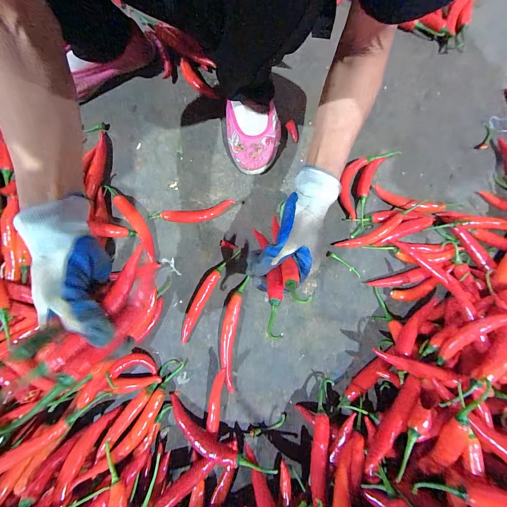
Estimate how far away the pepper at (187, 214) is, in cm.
40.9
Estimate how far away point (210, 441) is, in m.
0.314
